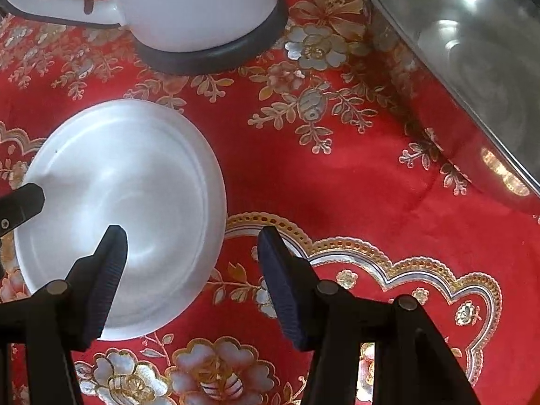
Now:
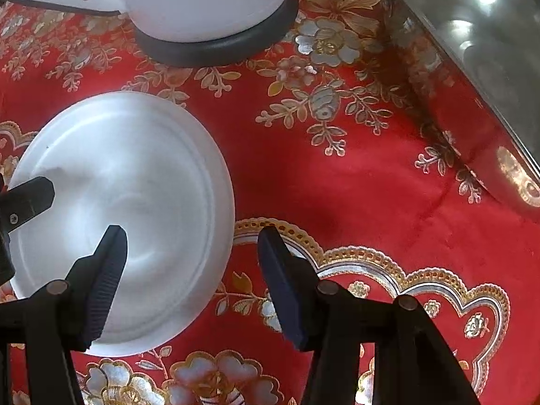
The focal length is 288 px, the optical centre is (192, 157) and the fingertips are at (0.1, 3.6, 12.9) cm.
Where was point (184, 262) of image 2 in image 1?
[182, 255]
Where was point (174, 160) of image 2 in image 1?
[172, 162]
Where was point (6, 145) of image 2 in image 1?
[15, 151]
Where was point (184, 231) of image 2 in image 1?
[182, 227]
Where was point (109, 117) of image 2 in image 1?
[112, 123]
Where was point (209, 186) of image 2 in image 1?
[204, 186]
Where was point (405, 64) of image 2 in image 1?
[387, 66]
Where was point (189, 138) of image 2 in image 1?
[186, 141]
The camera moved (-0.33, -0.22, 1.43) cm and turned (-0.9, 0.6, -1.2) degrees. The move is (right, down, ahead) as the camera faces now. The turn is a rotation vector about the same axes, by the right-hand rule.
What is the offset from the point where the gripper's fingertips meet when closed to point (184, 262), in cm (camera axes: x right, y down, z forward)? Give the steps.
Match in image 1: (182, 255)
Lens distortion: too large to triangulate
Depth by eye ≈ 13.7 cm
Right of the camera ≈ -0.4 cm
Down from the camera ≈ 5.3 cm
From the fingertips = (right, down, depth) - fingertips = (-0.4, 5.3, 13.7) - (0.1, 3.6, 12.9) = (-0.5, 1.7, 0.8) cm
If I closed now, would that point be between the fingertips? maybe
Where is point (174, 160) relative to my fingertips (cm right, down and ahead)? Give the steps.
Match in image 1: (172, 162)
Lens distortion: small
With the camera's turn undone = (172, 162) rotated by (0.9, -0.6, 1.2) degrees = (169, 157)
Disparity in x = 169 - 174 = -5 px, too small to triangulate
Depth by eye ≈ 13.7 cm
Right of the camera = (x - centre x) × depth / focal length = (174 - 192) × 13.7 / 288 = -0.9 cm
Down from the camera = (y - centre y) × depth / focal length = (160 - 157) × 13.7 / 288 = 0.1 cm
From the fingertips = (right, down, depth) - fingertips = (-0.9, 0.1, 13.7) - (0.1, 3.6, 12.9) = (-1.0, -3.5, 0.8) cm
If I closed now, would that point be between the fingertips? no
